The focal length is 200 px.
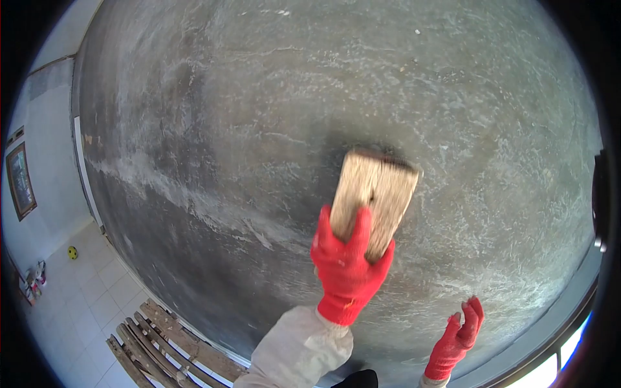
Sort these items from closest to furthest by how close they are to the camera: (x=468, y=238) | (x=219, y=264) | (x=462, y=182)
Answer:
(x=462, y=182) → (x=468, y=238) → (x=219, y=264)

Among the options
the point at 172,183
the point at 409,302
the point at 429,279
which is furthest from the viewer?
the point at 172,183

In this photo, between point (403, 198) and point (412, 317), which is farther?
point (412, 317)

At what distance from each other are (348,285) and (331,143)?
19.9 cm

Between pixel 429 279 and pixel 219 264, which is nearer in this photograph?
pixel 429 279

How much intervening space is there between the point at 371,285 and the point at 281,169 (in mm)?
223

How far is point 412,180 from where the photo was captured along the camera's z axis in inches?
8.09

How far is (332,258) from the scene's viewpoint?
26.1cm

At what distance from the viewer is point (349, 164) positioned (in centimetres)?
22.5

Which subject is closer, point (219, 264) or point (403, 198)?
point (403, 198)

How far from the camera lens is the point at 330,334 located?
243 millimetres

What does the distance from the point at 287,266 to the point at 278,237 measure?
0.257 ft

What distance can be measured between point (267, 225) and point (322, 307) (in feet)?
0.605

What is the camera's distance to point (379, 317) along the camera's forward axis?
0.392 meters

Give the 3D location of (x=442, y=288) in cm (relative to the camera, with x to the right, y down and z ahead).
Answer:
(27.8, 17.9, 30.2)

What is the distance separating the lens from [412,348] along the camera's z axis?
0.423 meters

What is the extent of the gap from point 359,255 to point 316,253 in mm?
62

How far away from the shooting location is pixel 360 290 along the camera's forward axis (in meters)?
0.249

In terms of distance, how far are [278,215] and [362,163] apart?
0.190 m

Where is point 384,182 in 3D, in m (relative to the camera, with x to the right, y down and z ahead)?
(0.093, -0.020, 0.220)

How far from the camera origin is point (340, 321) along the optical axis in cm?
24.9

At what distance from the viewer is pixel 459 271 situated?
0.274 metres

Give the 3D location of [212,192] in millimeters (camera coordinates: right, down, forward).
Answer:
(-197, -16, 391)
